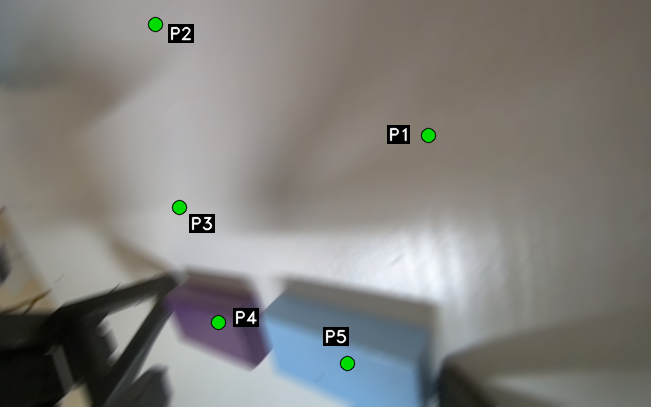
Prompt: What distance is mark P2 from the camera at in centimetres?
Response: Approx. 10.4 cm.

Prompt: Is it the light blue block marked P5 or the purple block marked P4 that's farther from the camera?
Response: The purple block.

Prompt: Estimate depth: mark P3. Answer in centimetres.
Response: Approx. 13.5 cm.

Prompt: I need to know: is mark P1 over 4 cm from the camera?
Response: Yes.

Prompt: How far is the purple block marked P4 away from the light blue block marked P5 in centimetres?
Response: Approx. 6.4 cm.

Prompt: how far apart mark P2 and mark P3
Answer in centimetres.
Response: Approx. 6.9 cm.

